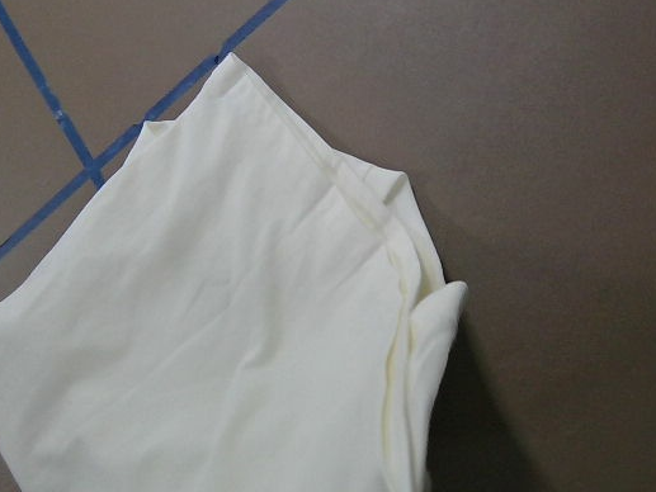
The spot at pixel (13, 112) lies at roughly 0.486 m from the camera.
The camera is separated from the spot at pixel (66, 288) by 0.430 m.
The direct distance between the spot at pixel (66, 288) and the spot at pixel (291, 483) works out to 0.214 m.
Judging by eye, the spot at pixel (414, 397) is 0.279 m from the camera.
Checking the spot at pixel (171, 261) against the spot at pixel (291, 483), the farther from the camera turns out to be the spot at pixel (171, 261).
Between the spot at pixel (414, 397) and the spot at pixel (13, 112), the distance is 0.404 m.
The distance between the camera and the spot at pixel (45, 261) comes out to 0.442 m.
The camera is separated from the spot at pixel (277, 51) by 0.408 m.
